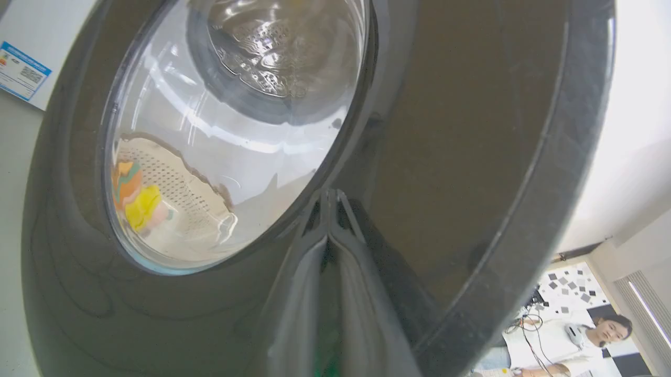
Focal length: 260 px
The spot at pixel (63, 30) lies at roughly 373 mm from the camera.
